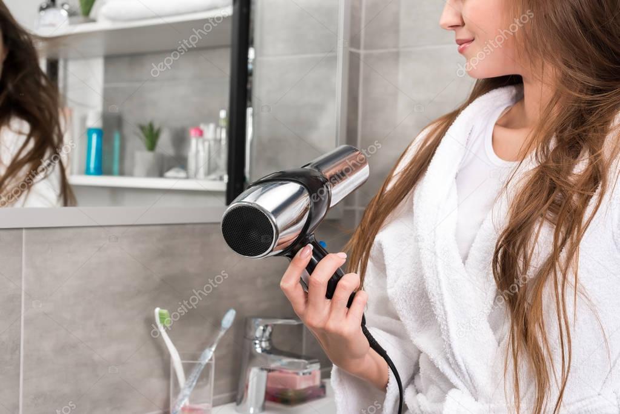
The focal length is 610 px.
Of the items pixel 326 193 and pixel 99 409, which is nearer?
pixel 326 193

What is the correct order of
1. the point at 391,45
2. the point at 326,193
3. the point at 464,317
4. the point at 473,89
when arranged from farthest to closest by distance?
the point at 391,45 > the point at 473,89 > the point at 464,317 > the point at 326,193

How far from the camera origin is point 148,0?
147 cm

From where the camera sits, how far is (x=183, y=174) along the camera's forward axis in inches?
60.2

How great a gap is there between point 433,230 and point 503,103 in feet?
0.90

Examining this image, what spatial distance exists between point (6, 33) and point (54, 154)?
0.27 metres

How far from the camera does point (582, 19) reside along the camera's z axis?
0.83 m

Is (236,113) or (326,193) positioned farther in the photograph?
(236,113)

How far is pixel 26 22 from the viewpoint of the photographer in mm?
1300

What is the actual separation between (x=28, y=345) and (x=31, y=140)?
2.04 ft

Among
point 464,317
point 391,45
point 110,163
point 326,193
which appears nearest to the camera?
point 326,193

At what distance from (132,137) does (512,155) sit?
1.02 metres

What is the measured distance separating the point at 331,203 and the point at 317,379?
0.53 meters

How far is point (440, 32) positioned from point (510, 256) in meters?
0.60

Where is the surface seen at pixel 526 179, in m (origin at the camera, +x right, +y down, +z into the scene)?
(0.30, -0.04, 0.84)

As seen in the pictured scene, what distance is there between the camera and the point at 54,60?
4.67ft

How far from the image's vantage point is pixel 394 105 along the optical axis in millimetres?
1296

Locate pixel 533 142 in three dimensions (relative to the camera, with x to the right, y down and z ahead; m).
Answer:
(0.32, -0.09, 0.87)

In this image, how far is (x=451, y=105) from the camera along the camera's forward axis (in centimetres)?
121

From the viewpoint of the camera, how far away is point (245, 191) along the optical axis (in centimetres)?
61

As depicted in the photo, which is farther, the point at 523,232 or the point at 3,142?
the point at 3,142

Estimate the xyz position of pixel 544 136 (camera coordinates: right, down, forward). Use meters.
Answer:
(0.33, -0.10, 0.85)

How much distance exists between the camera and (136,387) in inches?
36.6
